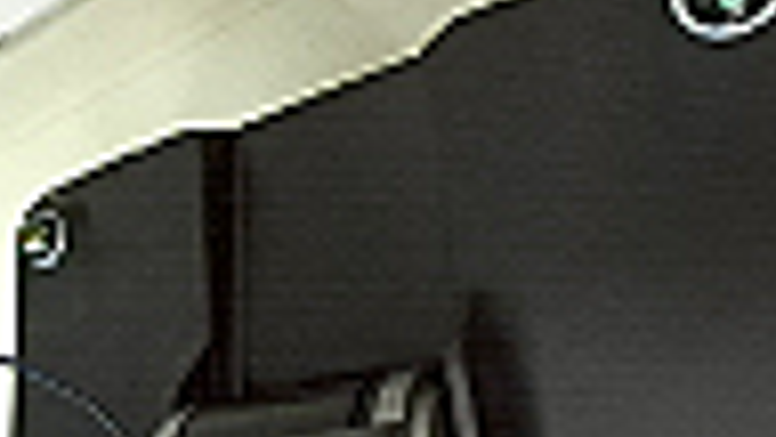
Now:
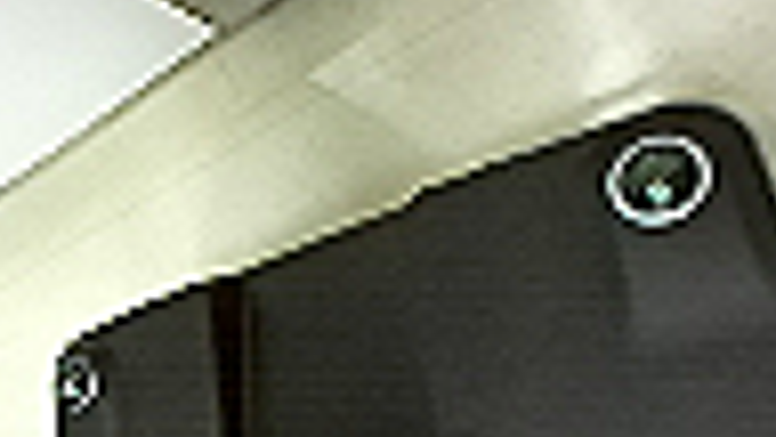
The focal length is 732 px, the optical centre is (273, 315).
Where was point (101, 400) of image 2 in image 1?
[68, 257]
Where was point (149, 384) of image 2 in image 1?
[128, 239]
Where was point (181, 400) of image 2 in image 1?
[164, 254]
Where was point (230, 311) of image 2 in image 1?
[222, 167]
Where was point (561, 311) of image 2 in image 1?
[608, 136]
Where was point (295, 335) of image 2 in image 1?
[293, 191]
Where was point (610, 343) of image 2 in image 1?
[661, 169]
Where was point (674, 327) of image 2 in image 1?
[735, 150]
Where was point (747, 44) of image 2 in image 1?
out of view
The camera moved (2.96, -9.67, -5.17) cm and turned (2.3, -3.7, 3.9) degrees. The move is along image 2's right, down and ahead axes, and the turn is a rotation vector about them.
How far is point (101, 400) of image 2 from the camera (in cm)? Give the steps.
Same point in image 1: (68, 257)
Lens distortion: small
Corrected for the turn = (68, 257) rotated by (-2.3, 3.7, -3.9) degrees = (116, 299)
Shift in y = 299 - 400 = -101 px
Pixels from centre = 299 - 315 = -16 px
Depth = (focal length × move down - pixels from centre × move ahead) / shift = (732 × (-9.67) - (-16) × (-5.17)) / (-101) = (-7078.44 - 82.72) / (-101) = -7161.16 / (-101) = 70.9 cm
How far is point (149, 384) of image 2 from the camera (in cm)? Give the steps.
Same point in image 1: (128, 239)
Lens distortion: small
Corrected for the turn = (128, 239) rotated by (-2.3, 3.7, -3.9) degrees = (173, 278)
Shift in y = 278 - 384 = -106 px
Pixels from centre = 278 - 315 = -37 px
Depth = (focal length × move down - pixels from centre × move ahead) / shift = (732 × (-9.67) - (-37) × (-5.17)) / (-106) = (-7078.44 - 191.29) / (-106) = -7269.73 / (-106) = 68.6 cm
